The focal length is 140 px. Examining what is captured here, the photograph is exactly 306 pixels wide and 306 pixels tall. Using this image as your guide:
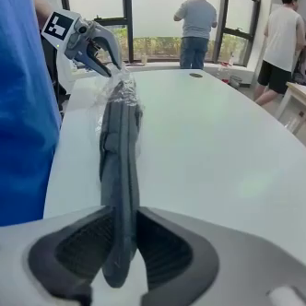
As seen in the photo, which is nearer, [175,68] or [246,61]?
[175,68]

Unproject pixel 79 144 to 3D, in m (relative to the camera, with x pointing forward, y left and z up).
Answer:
(0.251, 0.145, 0.016)

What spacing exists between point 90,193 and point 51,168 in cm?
9.6

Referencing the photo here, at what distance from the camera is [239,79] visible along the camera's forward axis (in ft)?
7.518

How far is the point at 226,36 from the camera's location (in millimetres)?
2083

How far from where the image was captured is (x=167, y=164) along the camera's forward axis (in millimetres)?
241

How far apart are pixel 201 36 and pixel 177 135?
182.4 cm

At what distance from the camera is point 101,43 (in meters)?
0.242

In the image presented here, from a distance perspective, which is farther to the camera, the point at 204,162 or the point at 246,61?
the point at 246,61

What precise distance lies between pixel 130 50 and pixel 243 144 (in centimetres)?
226.7

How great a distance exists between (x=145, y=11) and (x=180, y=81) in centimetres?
206.7

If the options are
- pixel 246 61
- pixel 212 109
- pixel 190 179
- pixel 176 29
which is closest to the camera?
pixel 190 179

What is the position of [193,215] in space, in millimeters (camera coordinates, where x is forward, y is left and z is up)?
(188, -58, -86)

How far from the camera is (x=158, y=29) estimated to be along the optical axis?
1.722m

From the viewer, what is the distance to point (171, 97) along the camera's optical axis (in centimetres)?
40.3

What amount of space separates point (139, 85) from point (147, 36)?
2.071 m

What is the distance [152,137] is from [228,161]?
153mm

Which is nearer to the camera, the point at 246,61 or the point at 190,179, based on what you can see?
the point at 190,179

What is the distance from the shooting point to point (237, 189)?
22.1cm

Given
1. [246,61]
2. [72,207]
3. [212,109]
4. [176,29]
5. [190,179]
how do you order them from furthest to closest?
[246,61] > [176,29] > [212,109] > [190,179] > [72,207]

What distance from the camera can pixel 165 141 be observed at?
27.7cm

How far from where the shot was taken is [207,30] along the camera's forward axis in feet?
4.346

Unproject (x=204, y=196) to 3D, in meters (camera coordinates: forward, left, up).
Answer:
(0.210, -0.079, -0.065)
